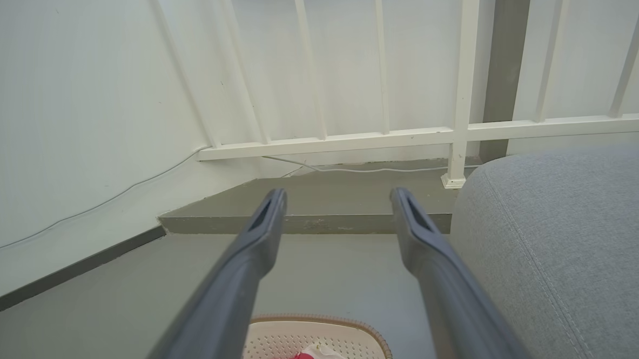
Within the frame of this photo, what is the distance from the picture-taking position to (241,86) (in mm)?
912

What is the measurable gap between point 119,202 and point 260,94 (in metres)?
0.576

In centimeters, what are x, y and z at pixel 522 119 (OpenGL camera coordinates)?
(64.8, 19.3, -80.4)

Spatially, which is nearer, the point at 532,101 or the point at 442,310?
the point at 442,310

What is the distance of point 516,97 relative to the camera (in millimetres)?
782

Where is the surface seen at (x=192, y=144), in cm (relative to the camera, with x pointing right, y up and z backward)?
(-42.9, 11.7, -90.2)

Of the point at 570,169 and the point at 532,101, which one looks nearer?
the point at 570,169

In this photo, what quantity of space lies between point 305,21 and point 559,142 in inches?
34.01

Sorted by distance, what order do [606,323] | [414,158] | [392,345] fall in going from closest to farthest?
1. [606,323]
2. [392,345]
3. [414,158]

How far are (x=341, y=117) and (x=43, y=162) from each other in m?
0.890

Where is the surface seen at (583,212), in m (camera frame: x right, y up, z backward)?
(0.280, -0.036, -0.262)

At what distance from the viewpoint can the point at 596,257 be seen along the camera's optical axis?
0.725 ft

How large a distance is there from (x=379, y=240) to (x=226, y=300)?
0.718 m

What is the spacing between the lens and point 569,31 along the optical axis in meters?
0.569

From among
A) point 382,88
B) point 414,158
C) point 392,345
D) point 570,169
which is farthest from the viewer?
point 414,158

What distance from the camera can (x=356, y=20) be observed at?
0.784 meters

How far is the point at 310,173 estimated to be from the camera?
102.6 cm

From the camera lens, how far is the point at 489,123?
27.09 inches

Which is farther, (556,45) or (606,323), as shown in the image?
(556,45)

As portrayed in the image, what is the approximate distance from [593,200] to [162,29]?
0.994 meters

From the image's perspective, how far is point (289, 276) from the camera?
69.5 cm

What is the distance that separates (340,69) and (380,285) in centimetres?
67.4

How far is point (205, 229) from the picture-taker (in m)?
0.914
